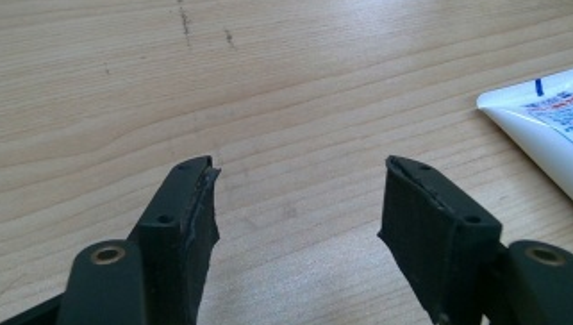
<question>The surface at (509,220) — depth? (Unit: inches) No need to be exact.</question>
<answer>Roughly 6 inches.</answer>
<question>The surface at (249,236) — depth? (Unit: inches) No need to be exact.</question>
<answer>Roughly 6 inches.</answer>
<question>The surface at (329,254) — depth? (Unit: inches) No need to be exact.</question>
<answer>Roughly 6 inches.</answer>
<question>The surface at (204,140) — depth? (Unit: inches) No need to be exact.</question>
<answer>Roughly 7 inches.</answer>
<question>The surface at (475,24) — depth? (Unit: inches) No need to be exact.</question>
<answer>Roughly 8 inches.</answer>
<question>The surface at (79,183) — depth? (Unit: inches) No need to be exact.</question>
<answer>Roughly 6 inches.</answer>
